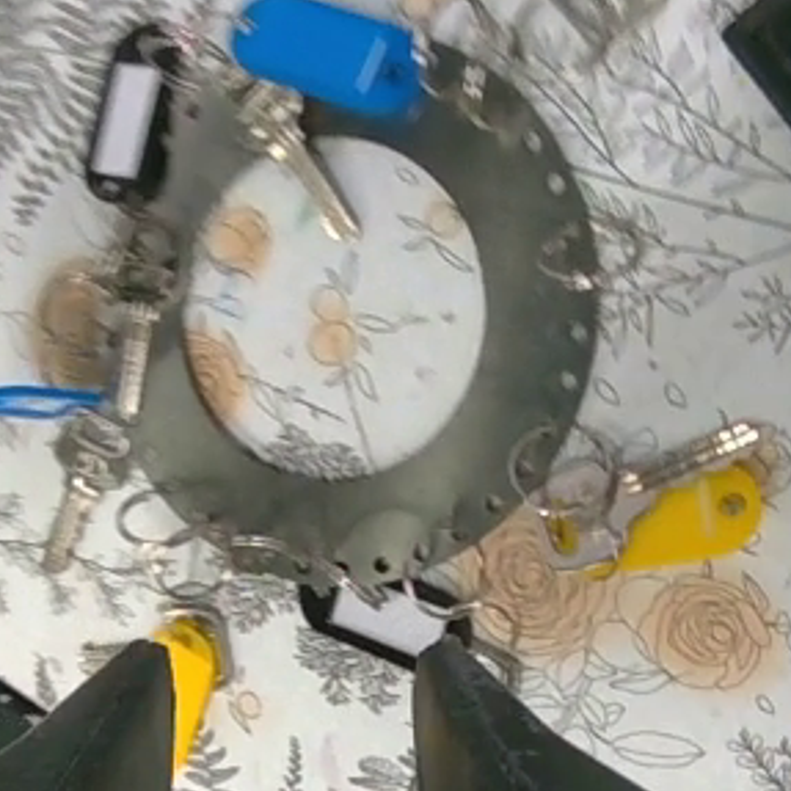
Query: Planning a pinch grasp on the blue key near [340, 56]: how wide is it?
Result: Maybe 0.8 in.
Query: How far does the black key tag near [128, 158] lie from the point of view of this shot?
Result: Roughly 12.6 in.
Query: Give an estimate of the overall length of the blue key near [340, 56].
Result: I make the blue key near [340, 56] about 1.9 in.
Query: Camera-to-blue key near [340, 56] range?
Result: 11.1 in from the camera.
